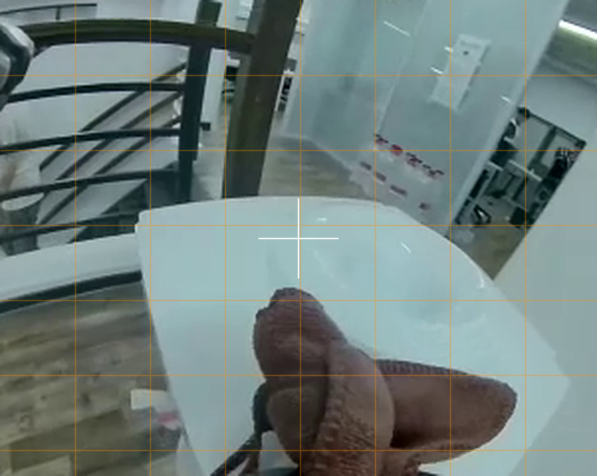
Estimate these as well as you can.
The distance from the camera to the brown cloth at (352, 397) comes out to 3.0 in.
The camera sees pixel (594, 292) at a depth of 10.6 in.
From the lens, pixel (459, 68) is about 94.7 in away.
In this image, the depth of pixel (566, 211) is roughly 12.0 in.
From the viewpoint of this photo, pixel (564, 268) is 12.0 in away.
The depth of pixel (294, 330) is 4.1 in.
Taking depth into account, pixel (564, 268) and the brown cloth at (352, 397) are 15.8 in apart.
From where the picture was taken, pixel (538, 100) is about 169.4 in away.
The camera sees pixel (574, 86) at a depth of 147.5 in.
